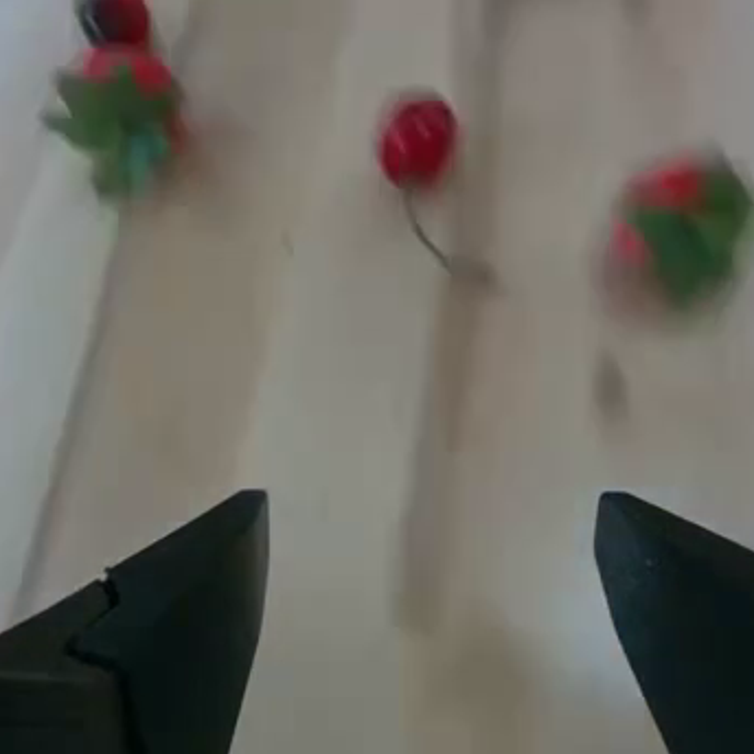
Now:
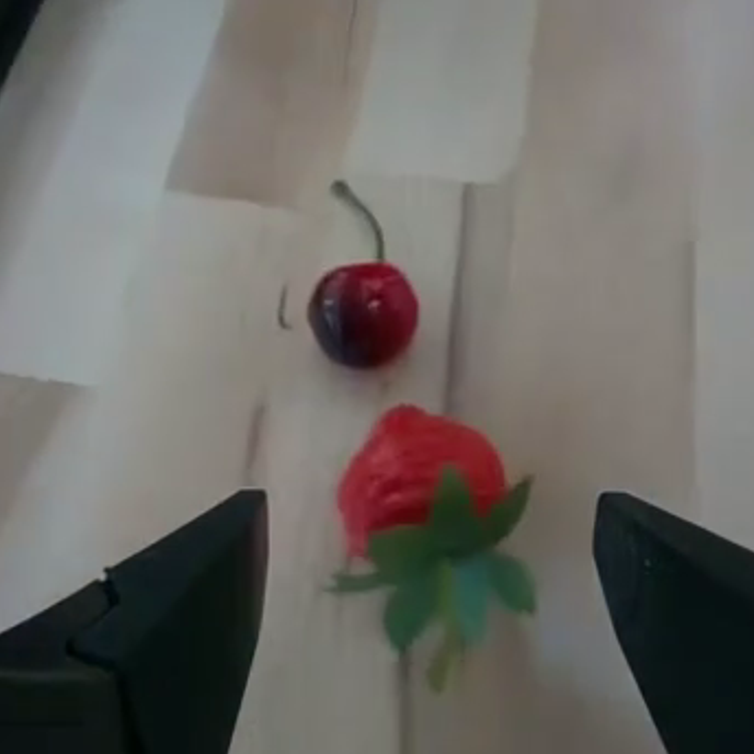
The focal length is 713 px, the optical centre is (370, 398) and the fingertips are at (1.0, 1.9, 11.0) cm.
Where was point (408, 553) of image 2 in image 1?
[96, 108]
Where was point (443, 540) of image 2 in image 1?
[121, 110]
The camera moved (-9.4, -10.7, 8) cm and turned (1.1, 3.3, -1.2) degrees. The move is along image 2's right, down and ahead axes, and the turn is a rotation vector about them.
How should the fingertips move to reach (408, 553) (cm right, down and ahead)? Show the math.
Match in image 1: (96, 108)
Lens distortion: small
Corrected for the turn = (96, 108) rotated by (-1.1, -3.3, 1.2) degrees = (56, 111)
Shift in y = 111 - 553 = -442 px
Pixels from centre = 111 - 398 = -287 px
Depth = (focal length × move down - pixels from centre × move ahead) / shift = (713 × (-10.7) - (-287) × 8) / (-442) = (-7629.1 - (-2296)) / (-442) = -5333.1 / (-442) = 12.1 cm
Right of the camera = (x - centre x) × depth / focal length = (408 - 370) × 12.1 / 713 = 0.6 cm
Down from the camera = (y - centre y) × depth / focal length = (553 - 398) × 12.1 / 713 = 2.6 cm
Offset = (right, down, depth) - fingertips = (0.6, 2.6, 12.1) - (1.0, 1.9, 11.0) = (-0.4, 0.7, 1.1) cm
Between the fingers? maybe
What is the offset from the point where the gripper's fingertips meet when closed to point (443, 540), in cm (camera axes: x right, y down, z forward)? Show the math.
Match in image 1: (121, 110)
Lens distortion: small
Corrected for the turn = (121, 110) rotated by (-1.1, -3.3, 1.2) degrees = (82, 114)
Shift in y = 114 - 540 = -426 px
Pixels from centre = 114 - 398 = -284 px
Depth = (focal length × move down - pixels from centre × move ahead) / shift = (713 × (-10.7) - (-284) × 8) / (-426) = (-7629.1 - (-2272)) / (-426) = -5357.1 / (-426) = 12.6 cm
Right of the camera = (x - centre x) × depth / focal length = (443 - 370) × 12.6 / 713 = 1.3 cm
Down from the camera = (y - centre y) × depth / focal length = (540 - 398) × 12.6 / 713 = 2.5 cm
Offset = (right, down, depth) - fingertips = (1.3, 2.5, 12.6) - (1.0, 1.9, 11.0) = (0.3, 0.6, 1.6) cm
Between the fingers? maybe
